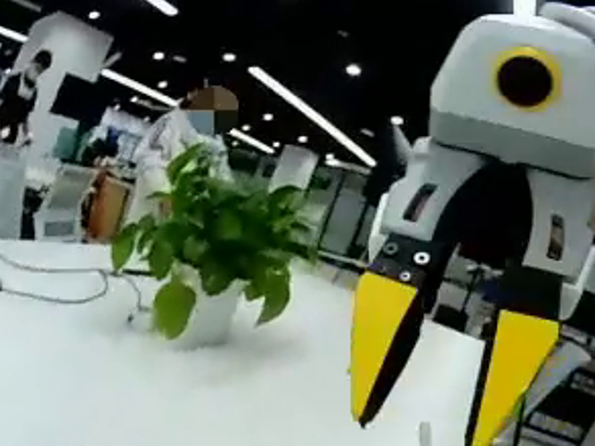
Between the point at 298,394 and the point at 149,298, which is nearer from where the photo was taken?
the point at 298,394

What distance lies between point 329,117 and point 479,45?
556.6cm

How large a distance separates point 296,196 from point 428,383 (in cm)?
48.8

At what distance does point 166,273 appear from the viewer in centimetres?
66.2

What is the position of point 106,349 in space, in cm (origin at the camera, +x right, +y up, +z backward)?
(-29.1, -16.3, -57.5)

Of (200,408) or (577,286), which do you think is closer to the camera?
(577,286)

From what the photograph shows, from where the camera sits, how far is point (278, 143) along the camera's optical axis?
243.83 inches

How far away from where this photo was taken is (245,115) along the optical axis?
6043 mm

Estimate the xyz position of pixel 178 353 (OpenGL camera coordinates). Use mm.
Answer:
(-197, -192, -645)

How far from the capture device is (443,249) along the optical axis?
0.489ft

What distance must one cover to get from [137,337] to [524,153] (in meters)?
0.646

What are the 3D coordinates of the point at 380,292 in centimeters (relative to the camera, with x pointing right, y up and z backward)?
(2.7, -2.3, -13.9)

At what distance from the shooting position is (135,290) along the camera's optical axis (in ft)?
2.956

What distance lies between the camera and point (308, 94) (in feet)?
17.542

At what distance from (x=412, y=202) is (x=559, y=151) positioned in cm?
6.6

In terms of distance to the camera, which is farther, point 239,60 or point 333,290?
point 239,60

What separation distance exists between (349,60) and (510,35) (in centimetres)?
460.4

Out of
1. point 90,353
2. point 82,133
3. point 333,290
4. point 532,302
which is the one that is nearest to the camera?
point 532,302

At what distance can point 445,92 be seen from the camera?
167 mm

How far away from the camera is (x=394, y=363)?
0.129 metres

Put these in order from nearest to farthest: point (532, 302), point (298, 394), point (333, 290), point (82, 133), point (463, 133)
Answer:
point (532, 302) < point (463, 133) < point (298, 394) < point (333, 290) < point (82, 133)

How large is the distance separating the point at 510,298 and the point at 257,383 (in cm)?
55.2

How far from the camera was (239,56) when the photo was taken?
509.6 centimetres
